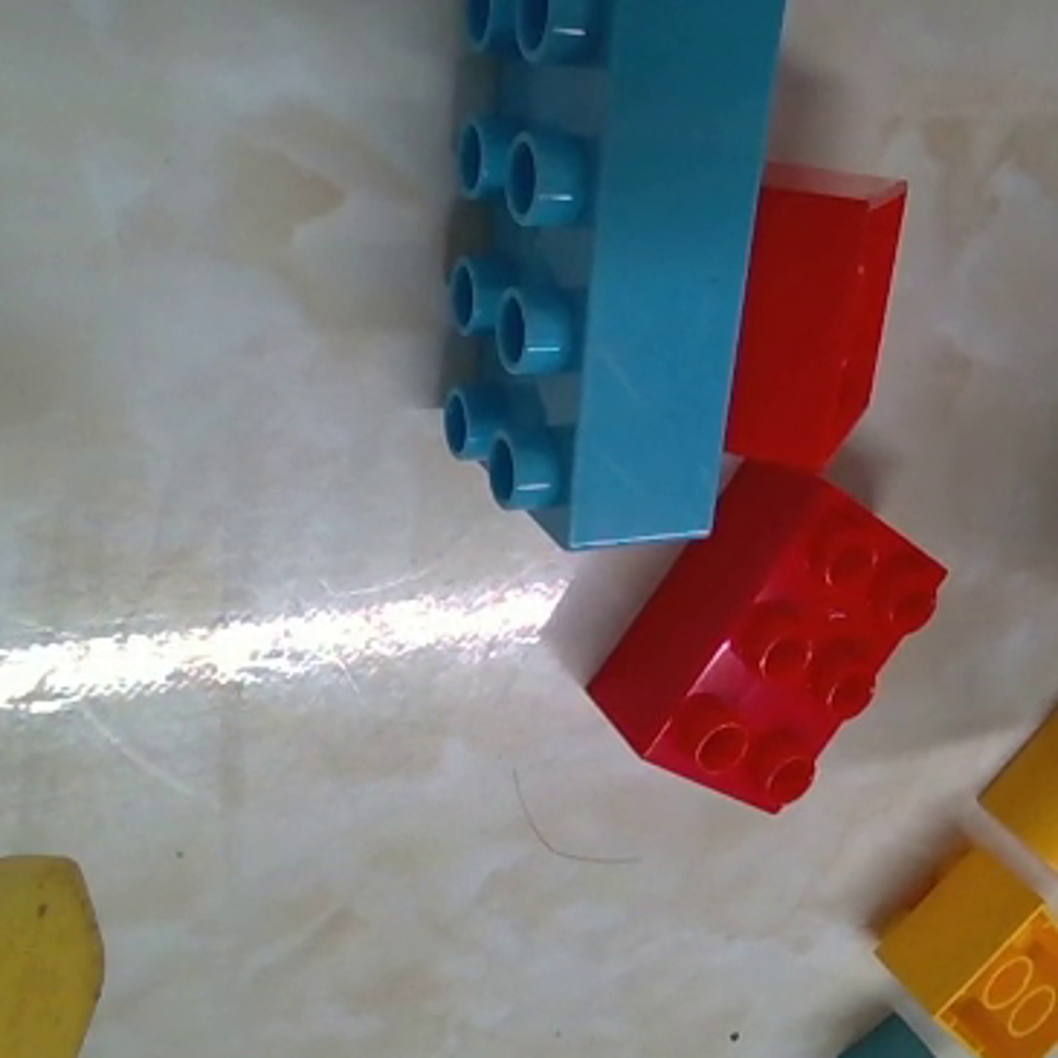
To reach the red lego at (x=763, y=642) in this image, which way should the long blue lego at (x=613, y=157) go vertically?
down
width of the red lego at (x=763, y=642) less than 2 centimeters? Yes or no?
no
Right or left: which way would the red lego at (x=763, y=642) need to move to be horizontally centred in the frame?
left
